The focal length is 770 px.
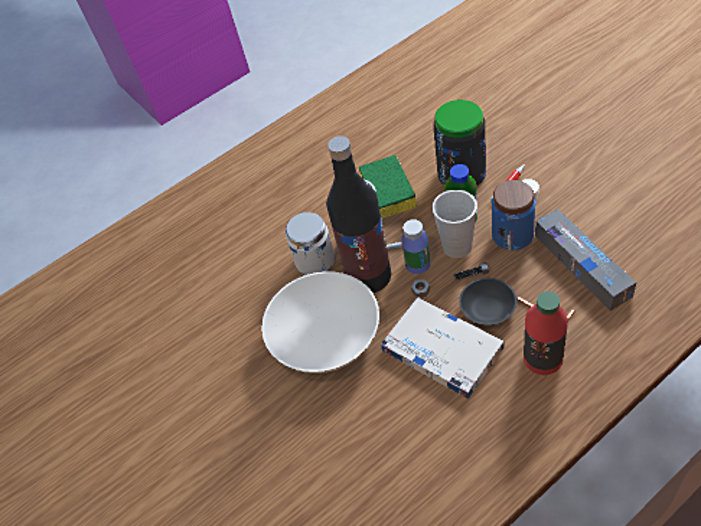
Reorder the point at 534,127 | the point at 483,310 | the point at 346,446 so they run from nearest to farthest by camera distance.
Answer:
the point at 346,446, the point at 483,310, the point at 534,127

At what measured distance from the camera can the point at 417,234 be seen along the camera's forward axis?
1.199 metres

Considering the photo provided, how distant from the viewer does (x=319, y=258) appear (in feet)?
4.131

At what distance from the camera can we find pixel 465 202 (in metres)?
1.237

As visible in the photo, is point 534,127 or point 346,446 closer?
point 346,446

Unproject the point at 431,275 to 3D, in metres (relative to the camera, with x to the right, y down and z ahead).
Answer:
(0.133, 0.021, 1.261)

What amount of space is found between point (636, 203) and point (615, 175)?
0.242 feet

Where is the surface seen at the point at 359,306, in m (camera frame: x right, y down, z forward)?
(0.015, 0.069, 1.222)

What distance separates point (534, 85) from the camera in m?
1.501

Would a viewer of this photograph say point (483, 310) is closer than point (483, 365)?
No

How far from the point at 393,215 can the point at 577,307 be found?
1.180ft

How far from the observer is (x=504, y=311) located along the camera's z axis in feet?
3.907

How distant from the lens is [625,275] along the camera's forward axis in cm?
115.6

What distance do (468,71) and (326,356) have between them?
70.0 cm

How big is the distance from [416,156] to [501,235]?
0.273m

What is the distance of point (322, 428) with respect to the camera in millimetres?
1125

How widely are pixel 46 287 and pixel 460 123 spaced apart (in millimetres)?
771

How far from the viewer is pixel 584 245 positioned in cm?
120.2

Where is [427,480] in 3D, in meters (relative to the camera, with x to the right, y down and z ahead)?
(0.106, 0.298, 1.052)

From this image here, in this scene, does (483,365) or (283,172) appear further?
(283,172)

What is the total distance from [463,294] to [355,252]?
184mm

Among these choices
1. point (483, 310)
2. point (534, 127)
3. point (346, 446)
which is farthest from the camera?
point (534, 127)

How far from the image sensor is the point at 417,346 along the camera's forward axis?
115.8 centimetres
